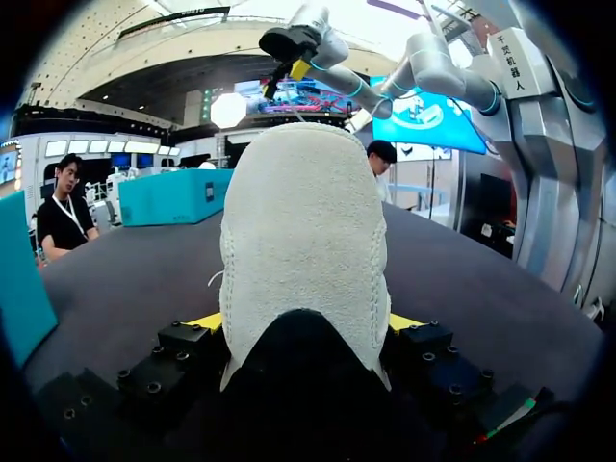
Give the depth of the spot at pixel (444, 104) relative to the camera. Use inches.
44.5 inches
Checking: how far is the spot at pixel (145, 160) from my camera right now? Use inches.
166.4 inches
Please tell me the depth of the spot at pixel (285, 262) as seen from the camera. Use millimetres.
61 millimetres
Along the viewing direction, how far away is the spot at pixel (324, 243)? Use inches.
2.4 inches
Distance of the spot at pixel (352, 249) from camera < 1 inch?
no
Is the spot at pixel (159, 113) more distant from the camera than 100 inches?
yes
